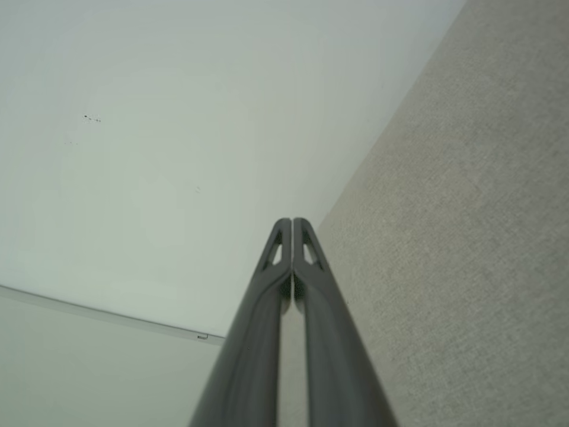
Q: Compute the depth of the spot at (380, 192) in camera coordinates. [m] Number only.
A: 0.341
Q: Seen from the camera, which is farther off, the spot at (92, 118) or the spot at (109, 183)?
A: spot at (109, 183)
Q: So how far away from us is the spot at (317, 81) in this picture, in m? Number only.
A: 0.555
Q: Need depth of the spot at (162, 191) from the camera. [m] Number only.
A: 0.726
